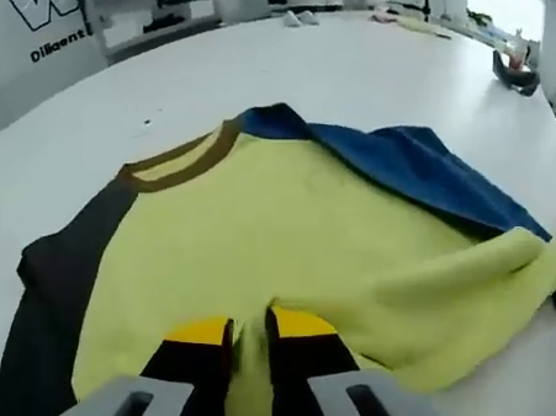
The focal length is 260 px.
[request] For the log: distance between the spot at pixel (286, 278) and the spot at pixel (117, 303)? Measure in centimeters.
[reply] It's about 11.5 centimeters.
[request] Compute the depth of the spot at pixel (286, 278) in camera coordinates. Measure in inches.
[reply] Roughly 6.2 inches.
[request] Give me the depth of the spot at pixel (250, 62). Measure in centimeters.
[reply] It's 46.1 centimeters away.
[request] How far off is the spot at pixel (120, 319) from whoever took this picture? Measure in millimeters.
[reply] That's 137 millimeters.
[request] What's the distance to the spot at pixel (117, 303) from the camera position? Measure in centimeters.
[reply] Depth: 14.5 centimeters.
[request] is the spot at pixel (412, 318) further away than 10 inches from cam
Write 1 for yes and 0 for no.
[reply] 0
